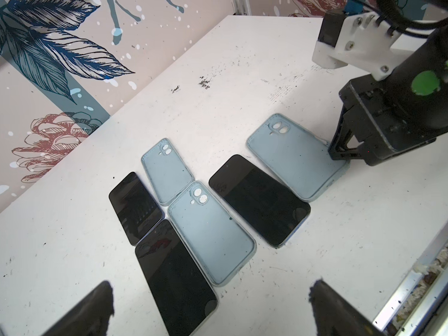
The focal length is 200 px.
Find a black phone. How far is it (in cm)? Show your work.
Position in the image: (262, 200)
Endpoints: (222, 166), (294, 229)
Size in pixels = √((294 - 222)² + (229 - 166)²) = 96 px
Physical size ≈ 14.5 cm
Distance from the camera = focal length × physical size / size in pixels = 200 × 14.5 / 96 = 30.2 cm
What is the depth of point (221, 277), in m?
0.26
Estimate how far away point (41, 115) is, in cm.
55.0
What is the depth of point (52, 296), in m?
0.34
